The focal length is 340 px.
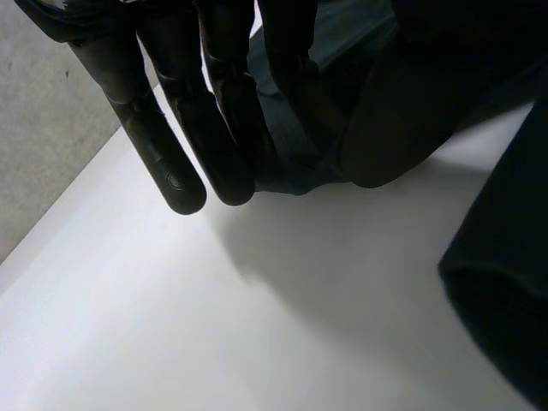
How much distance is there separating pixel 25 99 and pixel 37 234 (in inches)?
7.57

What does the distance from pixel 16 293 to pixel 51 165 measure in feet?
0.729

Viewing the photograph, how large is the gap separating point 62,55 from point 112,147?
0.485 ft

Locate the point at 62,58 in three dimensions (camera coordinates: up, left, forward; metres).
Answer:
(0.215, 0.303, 0.477)

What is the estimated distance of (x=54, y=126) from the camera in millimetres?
501

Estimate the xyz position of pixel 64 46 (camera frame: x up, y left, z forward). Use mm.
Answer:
(230, 299, 473)

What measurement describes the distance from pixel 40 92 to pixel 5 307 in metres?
0.299

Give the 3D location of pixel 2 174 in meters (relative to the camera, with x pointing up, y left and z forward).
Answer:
(0.050, 0.402, 0.490)

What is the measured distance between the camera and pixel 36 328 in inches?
10.96

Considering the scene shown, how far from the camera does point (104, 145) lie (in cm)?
53.7

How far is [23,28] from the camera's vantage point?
44.6 centimetres

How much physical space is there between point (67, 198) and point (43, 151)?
0.086m

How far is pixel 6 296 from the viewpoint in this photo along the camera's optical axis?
393mm

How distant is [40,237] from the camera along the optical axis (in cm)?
45.4

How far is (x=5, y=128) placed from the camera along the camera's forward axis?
47.3 centimetres

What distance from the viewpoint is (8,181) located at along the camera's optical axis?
0.498m

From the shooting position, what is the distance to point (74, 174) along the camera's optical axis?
1.757 feet

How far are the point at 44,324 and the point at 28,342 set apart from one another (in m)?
0.021
